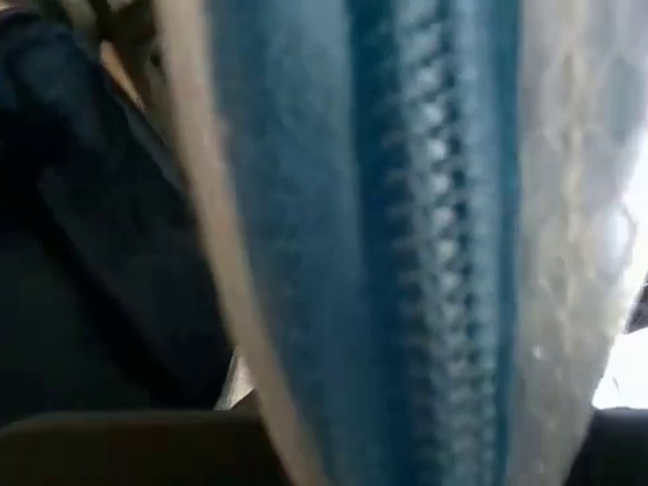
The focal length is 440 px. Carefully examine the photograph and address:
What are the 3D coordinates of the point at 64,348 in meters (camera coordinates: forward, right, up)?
(0.222, -0.129, -0.053)

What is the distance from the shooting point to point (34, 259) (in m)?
0.229

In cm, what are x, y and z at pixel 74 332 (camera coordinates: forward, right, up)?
(23.0, -12.8, -4.6)

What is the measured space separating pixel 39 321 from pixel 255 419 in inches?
8.80

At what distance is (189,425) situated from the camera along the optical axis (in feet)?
0.114

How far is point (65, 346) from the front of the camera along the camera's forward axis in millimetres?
223

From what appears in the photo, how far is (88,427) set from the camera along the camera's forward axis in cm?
3.5

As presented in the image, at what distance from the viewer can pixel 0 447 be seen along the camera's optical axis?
0.036 m

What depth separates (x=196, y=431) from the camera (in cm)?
3.4

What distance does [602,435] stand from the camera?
0.034m

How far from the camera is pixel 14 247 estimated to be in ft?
0.733

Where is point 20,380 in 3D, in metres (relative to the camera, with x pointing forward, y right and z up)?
(0.198, -0.134, -0.061)

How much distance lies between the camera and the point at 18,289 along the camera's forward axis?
0.704 ft
